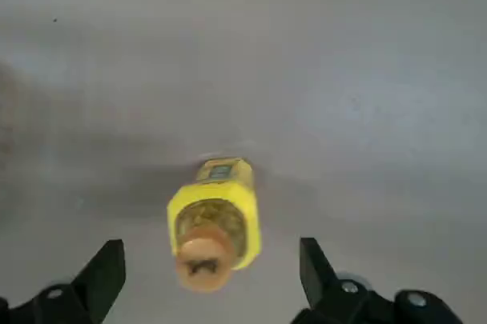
the yellow-capped bottle @ <213, 222> less than 2 centimetres from the end effector fingertips
(Y/N)
N
